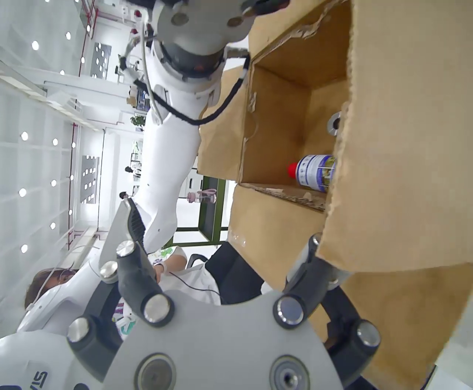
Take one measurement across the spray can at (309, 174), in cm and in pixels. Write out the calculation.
Physical size ~ 5.6 cm
Edge pixels: (306, 186), (315, 155)
Size in pixels = sqrt((315 - 306)**2 + (186 - 155)**2) = 32 px
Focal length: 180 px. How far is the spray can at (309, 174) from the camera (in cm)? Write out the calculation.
Distance from the camera = focal length * physical size / size in pixels = 180 * 5.6 / 32 = 31.5 cm
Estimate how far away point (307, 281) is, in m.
0.066
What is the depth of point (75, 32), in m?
4.861
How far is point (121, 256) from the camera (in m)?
0.074
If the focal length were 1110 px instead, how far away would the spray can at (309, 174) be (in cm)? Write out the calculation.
Distance from the camera = focal length * physical size / size in pixels = 1110 * 5.6 / 32 = 194.2 cm
